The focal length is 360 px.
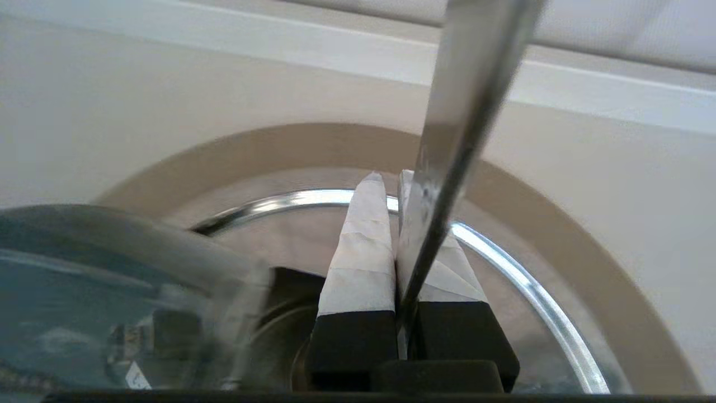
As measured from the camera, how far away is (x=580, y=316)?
0.168 m

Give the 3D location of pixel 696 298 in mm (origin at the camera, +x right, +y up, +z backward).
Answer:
(167, -45, -178)

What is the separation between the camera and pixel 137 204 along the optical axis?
7.21 inches

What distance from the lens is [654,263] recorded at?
0.604 feet

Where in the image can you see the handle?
(458,139)

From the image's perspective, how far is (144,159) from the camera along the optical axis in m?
0.196

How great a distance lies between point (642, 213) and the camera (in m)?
0.194

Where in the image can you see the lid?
[100, 269]

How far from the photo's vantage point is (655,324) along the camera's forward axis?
0.172 meters

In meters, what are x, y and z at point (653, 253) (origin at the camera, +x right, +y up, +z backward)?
(0.152, -0.024, -0.186)

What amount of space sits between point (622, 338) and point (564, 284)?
3.5 centimetres

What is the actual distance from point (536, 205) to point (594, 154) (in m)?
0.052

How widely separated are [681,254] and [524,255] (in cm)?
8.6

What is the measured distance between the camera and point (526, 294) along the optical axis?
0.560 ft

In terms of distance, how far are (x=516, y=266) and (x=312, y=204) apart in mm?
105

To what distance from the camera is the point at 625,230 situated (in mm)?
190
